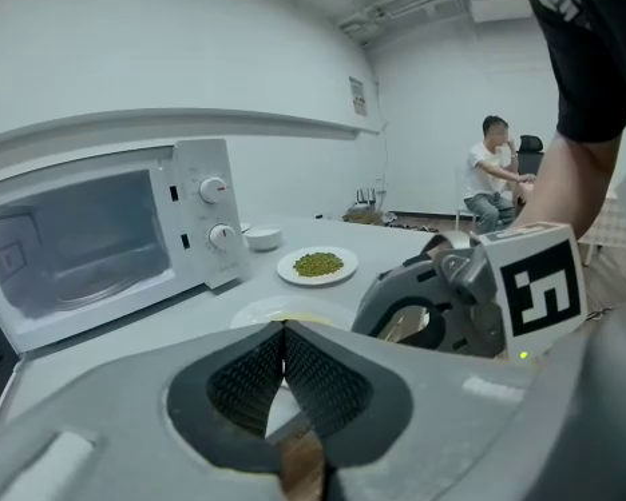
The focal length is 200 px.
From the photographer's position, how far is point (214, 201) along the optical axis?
275mm

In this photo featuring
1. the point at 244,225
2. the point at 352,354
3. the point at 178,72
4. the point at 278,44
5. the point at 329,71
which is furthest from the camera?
the point at 329,71

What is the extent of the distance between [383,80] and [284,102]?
2.345m

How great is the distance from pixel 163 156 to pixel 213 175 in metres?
0.083

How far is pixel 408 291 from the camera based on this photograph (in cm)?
15.9

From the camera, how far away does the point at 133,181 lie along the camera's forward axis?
0.218 m

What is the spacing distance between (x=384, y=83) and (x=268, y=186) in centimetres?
285.9

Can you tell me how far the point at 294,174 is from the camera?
76.23 inches

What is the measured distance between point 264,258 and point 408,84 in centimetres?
362.9

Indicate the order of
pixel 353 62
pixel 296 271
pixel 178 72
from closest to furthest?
pixel 296 271, pixel 178 72, pixel 353 62

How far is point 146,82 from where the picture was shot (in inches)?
28.11

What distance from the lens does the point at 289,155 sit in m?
1.835

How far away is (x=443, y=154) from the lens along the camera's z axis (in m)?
2.584

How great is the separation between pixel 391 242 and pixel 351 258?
0.142 meters

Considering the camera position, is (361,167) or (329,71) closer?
(329,71)

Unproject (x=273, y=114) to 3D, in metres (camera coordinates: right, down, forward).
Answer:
(-0.317, -1.166, 1.474)

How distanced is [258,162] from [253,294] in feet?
5.150

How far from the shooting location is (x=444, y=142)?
250.2cm

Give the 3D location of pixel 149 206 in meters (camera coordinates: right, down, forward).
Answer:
(-0.253, -0.063, 0.249)

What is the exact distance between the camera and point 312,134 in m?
2.011

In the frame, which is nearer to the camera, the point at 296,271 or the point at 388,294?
the point at 388,294

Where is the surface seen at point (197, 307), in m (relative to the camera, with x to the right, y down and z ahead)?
(-0.183, 0.097, 0.293)

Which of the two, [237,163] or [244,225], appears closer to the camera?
[244,225]
